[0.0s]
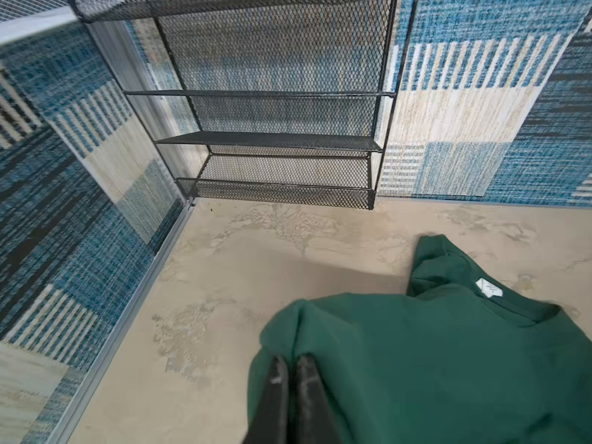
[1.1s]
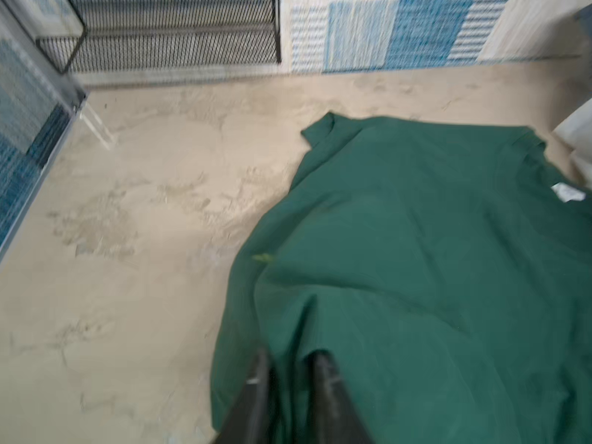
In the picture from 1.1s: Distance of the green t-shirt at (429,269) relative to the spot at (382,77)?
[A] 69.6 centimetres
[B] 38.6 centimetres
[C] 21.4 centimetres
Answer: [B]
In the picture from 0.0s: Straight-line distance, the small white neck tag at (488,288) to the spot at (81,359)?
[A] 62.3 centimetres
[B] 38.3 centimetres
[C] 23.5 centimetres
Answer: [A]
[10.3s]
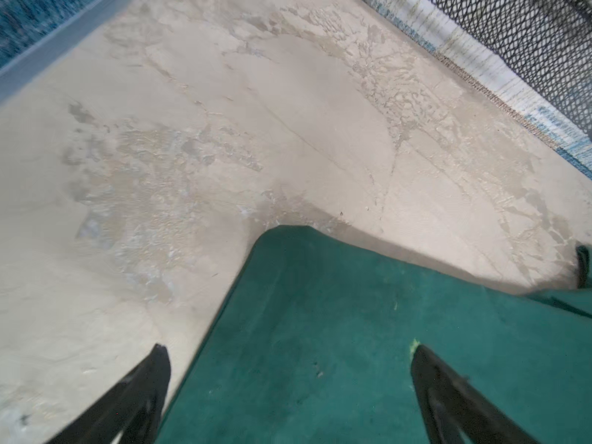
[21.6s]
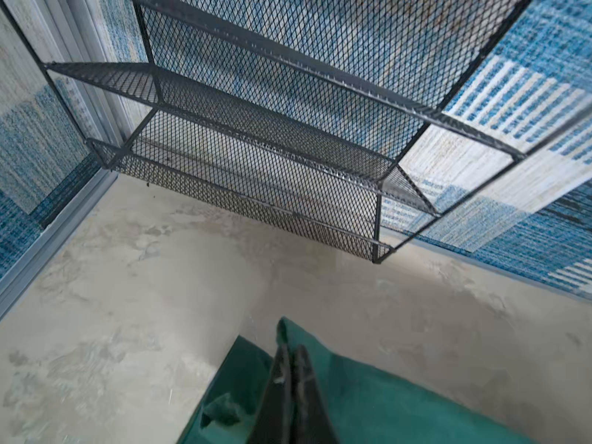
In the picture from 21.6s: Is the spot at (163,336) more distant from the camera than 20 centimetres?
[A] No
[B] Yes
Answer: [B]
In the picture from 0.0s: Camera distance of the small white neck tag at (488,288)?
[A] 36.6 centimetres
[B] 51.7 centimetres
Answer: [A]
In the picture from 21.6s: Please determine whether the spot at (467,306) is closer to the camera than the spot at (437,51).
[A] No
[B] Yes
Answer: [A]
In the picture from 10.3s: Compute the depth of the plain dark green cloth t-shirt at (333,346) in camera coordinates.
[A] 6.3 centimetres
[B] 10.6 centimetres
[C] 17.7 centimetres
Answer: [C]
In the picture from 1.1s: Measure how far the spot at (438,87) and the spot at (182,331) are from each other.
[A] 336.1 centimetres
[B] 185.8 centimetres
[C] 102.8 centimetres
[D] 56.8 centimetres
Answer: [D]
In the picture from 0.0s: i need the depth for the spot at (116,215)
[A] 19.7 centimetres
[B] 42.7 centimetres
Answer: [B]
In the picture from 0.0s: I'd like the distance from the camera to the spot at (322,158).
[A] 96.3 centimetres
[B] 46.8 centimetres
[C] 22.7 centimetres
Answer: [B]
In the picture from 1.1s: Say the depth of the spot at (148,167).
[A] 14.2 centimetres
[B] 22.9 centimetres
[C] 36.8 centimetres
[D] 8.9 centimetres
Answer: [C]
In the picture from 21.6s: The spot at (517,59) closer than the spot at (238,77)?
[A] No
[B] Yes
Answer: [B]
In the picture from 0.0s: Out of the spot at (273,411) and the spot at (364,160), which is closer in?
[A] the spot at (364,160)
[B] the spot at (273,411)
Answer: [B]
